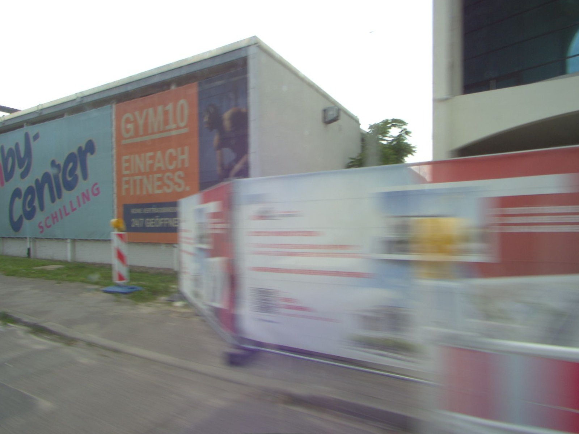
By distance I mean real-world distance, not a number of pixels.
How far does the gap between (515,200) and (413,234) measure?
76cm

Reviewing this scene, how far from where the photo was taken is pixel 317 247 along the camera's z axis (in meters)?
3.51

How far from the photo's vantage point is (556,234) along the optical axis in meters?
2.63

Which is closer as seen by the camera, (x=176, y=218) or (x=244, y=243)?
(x=244, y=243)

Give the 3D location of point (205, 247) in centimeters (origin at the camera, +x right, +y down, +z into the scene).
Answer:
(-125, 43, 517)

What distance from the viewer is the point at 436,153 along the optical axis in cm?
941

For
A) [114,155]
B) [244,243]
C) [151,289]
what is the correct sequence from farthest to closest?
[114,155] > [151,289] > [244,243]

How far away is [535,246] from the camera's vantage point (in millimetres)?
2675

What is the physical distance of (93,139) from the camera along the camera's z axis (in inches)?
653

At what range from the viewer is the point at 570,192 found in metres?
2.59

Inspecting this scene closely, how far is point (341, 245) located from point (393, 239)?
485 millimetres

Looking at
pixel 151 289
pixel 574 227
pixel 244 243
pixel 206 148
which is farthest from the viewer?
pixel 206 148

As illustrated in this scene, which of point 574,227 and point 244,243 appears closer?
point 574,227

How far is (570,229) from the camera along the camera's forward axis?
8.49 feet

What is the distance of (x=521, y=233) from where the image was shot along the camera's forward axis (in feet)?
8.98

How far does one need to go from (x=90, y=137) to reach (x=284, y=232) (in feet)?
54.1

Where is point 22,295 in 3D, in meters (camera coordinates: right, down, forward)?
(-5.44, 1.54, 6.95)

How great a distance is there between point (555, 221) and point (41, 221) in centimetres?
2229

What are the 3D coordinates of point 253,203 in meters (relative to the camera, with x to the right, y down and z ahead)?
(-0.39, -0.14, 3.85)

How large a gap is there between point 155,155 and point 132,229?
3.33 meters

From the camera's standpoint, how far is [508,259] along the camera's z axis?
2.77m

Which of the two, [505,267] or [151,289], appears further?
[151,289]

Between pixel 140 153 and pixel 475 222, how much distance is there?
14.8 m
